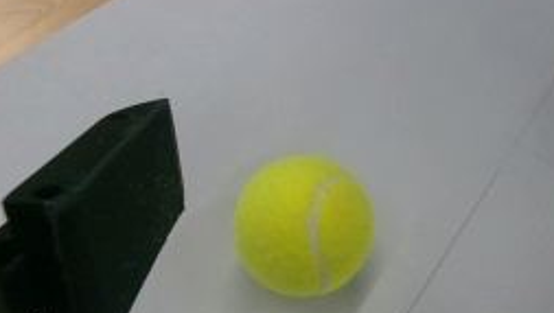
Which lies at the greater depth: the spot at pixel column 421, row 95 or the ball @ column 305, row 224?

spot at pixel column 421, row 95

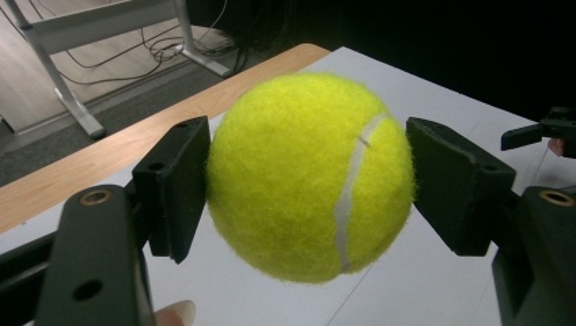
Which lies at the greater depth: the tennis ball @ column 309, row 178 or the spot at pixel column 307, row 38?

spot at pixel column 307, row 38

